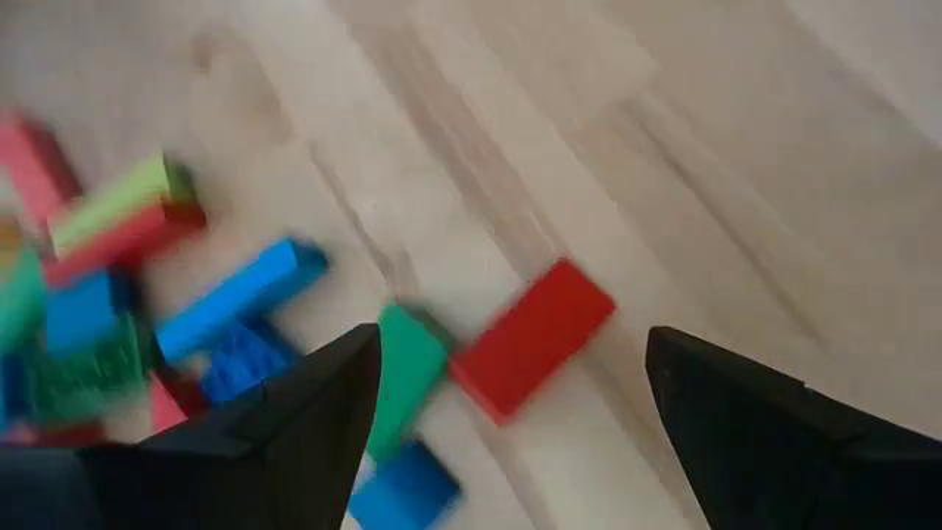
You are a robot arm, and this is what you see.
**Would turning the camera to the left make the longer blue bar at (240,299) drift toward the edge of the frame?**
no

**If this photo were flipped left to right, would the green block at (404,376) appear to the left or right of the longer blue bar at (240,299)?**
left

